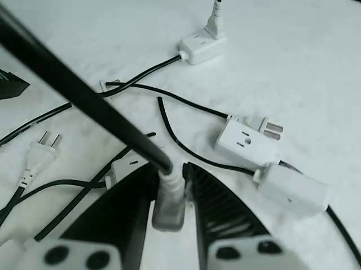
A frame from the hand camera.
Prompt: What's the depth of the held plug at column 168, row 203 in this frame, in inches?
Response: 4.7 inches or so.

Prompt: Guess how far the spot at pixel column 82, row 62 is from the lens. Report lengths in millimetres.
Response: 278 millimetres.

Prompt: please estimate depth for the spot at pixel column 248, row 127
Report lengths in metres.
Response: Approximately 0.235 metres.

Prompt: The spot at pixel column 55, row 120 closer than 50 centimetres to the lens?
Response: Yes.

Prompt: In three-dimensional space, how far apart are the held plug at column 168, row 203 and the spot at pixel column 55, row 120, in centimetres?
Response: It's about 17.6 centimetres.

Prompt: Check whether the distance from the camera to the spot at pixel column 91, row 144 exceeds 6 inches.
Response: Yes.

